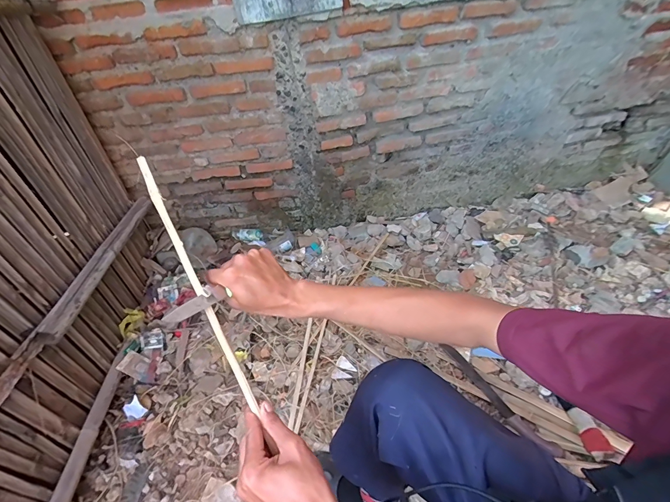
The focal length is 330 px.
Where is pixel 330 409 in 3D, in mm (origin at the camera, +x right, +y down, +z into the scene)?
(-16, 497, 1041)

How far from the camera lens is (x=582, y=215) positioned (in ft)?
5.853

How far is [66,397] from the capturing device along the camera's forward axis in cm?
98.2

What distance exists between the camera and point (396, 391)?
488 millimetres

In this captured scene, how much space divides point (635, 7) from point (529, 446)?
2003mm

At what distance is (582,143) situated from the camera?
1.864 m

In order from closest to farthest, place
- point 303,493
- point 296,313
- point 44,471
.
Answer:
point 303,493, point 296,313, point 44,471

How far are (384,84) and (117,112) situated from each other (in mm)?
1114

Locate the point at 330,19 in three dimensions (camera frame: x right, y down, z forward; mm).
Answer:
(-18, -854, 1225)

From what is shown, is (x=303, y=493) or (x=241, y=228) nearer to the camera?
(x=303, y=493)

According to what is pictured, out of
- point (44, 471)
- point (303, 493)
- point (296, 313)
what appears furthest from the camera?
point (44, 471)

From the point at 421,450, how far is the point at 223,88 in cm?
137.7

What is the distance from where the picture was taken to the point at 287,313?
0.468 m

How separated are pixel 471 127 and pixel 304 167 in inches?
32.51

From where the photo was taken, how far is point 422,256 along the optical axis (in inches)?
62.99

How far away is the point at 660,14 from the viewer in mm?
1531

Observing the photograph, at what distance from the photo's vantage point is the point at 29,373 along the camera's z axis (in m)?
0.879

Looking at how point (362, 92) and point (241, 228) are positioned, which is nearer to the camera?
point (362, 92)

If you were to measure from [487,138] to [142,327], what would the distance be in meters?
1.776

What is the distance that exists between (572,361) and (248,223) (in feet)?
5.100

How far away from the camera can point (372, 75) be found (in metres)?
1.372

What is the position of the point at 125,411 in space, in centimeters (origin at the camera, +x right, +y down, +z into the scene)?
(-69.6, 53.3, 110.0)

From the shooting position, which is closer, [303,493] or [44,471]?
[303,493]
